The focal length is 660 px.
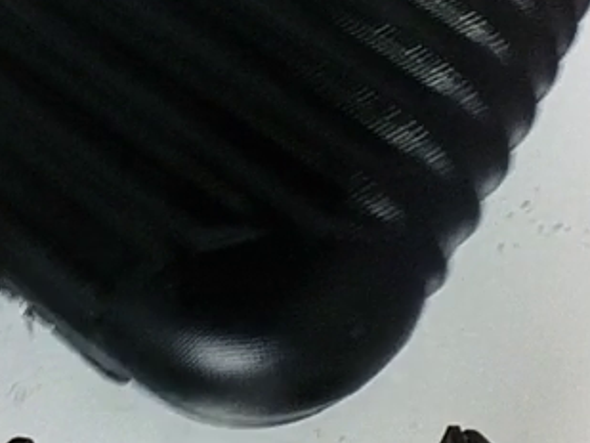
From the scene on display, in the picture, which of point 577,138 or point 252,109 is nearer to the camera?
point 252,109

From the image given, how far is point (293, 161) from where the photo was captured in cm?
15.6

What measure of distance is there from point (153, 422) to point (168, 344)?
21.7 centimetres

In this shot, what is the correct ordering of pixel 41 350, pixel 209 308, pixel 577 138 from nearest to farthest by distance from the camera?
pixel 209 308, pixel 41 350, pixel 577 138

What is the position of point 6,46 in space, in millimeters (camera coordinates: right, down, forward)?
(-75, -45, 155)

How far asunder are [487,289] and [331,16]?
252mm

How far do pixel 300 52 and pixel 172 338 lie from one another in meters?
0.078

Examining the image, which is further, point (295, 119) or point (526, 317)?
point (526, 317)

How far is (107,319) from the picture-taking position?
5.81 inches

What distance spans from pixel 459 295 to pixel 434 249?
221 millimetres

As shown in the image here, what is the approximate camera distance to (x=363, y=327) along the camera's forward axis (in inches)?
5.97

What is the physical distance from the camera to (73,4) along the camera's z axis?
0.524ft

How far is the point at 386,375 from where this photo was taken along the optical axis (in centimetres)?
35.9

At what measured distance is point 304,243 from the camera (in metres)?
0.152

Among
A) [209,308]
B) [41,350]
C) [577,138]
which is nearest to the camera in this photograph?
[209,308]

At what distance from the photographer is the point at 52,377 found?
1.120 ft

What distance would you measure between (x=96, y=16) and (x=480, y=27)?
0.104m

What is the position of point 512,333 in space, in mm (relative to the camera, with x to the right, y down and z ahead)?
(128, 67, 371)

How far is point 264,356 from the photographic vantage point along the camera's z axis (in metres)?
0.147

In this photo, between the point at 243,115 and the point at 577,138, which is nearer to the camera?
the point at 243,115

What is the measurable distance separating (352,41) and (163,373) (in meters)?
0.095

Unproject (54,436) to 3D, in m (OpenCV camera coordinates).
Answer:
(-0.129, 0.121, 0.333)

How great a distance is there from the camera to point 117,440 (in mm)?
336
